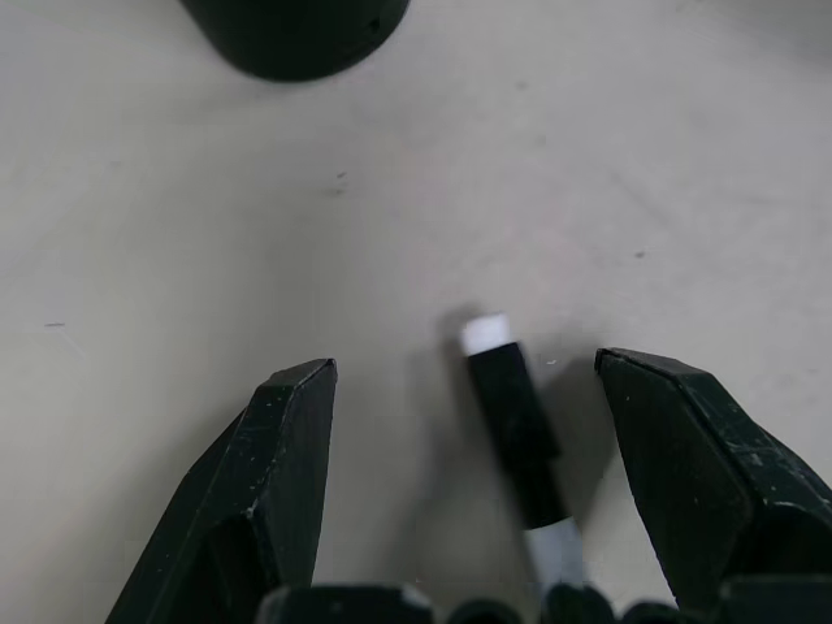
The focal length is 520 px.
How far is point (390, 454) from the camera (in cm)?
10.5
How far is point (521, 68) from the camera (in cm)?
13.1
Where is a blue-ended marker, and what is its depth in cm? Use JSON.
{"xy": [521, 434], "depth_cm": 9.5}
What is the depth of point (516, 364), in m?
0.100
